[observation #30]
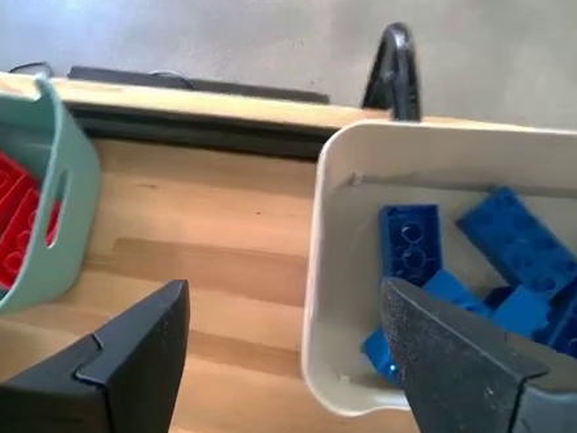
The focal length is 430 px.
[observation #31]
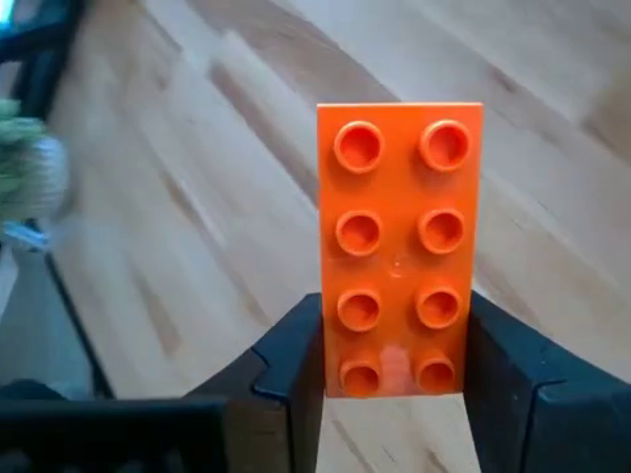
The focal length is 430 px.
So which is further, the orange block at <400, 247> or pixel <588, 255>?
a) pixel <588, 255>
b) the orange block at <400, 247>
a
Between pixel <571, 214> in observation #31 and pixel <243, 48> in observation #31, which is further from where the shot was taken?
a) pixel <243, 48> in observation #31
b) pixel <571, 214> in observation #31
a
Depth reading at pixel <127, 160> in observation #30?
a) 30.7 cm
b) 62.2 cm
a
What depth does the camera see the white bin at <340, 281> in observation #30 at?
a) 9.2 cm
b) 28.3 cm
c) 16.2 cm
b
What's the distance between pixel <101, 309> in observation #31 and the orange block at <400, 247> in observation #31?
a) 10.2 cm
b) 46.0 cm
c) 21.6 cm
b
